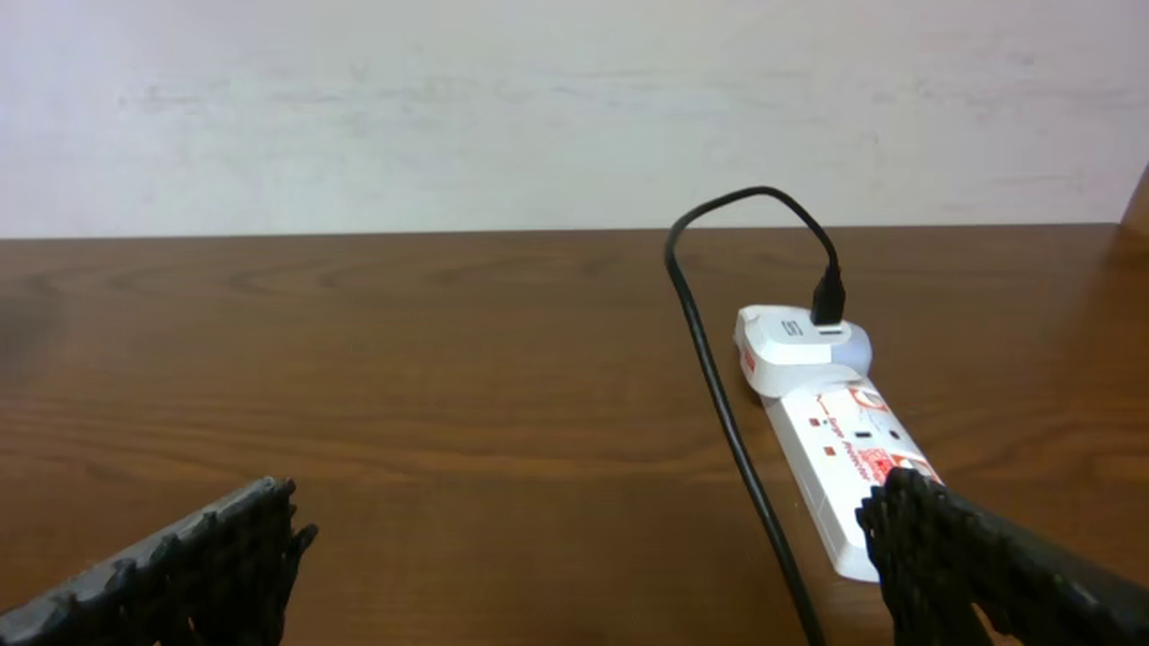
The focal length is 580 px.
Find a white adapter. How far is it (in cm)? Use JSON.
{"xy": [844, 438], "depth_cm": 30.5}
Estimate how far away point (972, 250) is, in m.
0.54
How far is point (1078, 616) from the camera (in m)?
0.06
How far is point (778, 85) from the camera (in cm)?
53.7
